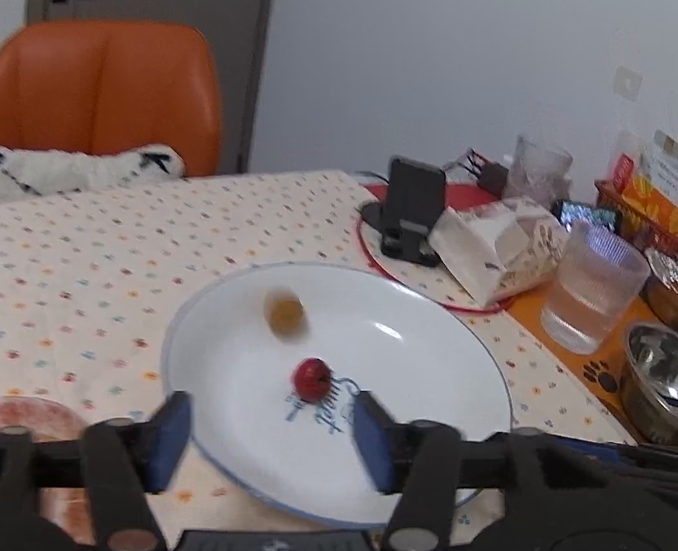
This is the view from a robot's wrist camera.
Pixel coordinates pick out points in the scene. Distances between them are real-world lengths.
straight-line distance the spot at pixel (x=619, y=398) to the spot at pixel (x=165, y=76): 73.2 cm
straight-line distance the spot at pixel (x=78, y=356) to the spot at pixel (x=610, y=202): 72.0 cm
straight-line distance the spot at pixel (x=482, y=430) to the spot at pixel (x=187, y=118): 60.3 cm
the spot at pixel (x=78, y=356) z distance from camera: 26.7 cm
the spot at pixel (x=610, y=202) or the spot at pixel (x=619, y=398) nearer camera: the spot at pixel (x=619, y=398)
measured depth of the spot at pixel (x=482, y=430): 26.1 cm
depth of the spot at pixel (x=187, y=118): 66.5 cm
